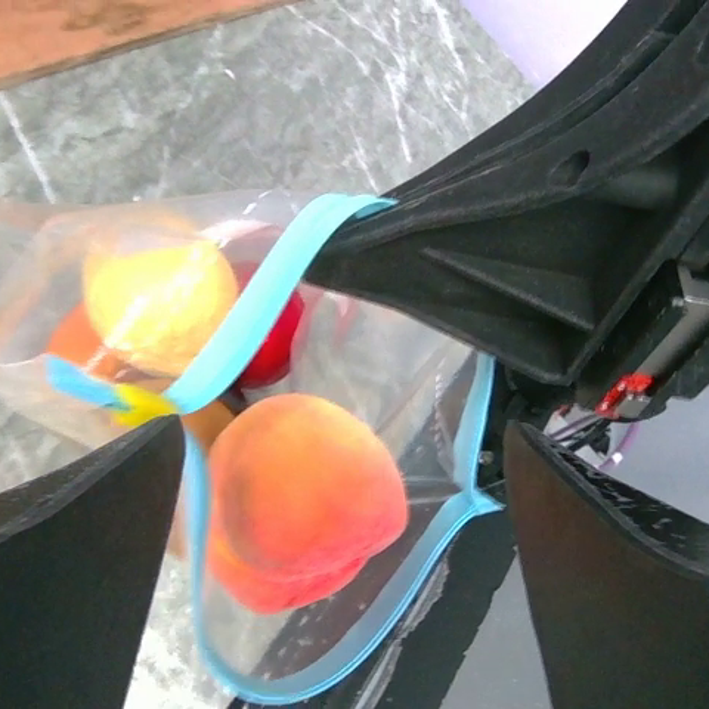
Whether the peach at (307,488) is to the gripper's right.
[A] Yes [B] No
B
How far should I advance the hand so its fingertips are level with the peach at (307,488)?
0.7 in.
